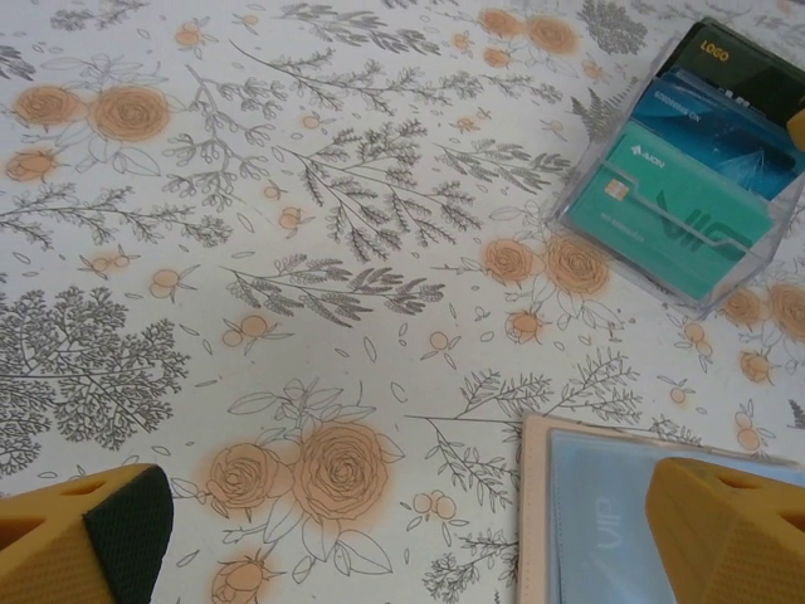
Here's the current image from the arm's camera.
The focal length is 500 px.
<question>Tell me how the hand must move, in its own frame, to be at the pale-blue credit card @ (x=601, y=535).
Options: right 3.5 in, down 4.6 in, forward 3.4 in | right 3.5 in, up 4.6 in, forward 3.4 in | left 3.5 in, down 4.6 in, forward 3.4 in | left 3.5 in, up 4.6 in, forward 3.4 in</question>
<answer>right 3.5 in, down 4.6 in, forward 3.4 in</answer>
